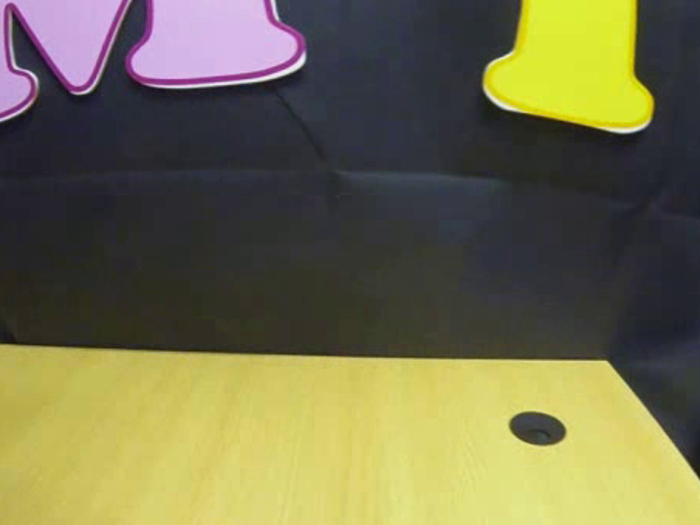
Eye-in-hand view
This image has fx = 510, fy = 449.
<question>What's the camera's distance to the spot at (398,518) in centimetres?</question>
<answer>31.1 cm</answer>
<question>For this image, determine the depth of the spot at (579,93). [centimetres]</question>
<answer>40.2 cm</answer>
<question>Measure the spot at (310,440) to the spot at (398,518), straight line. [centimetres]</question>
<answer>12.3 cm</answer>
<question>how far away is the spot at (452,177) from the camera in this shot
[centimetres]</question>
<answer>45.4 cm</answer>
<question>I'd like the distance from the camera to the spot at (451,429). [centimetres]</question>
<answer>42.3 cm</answer>
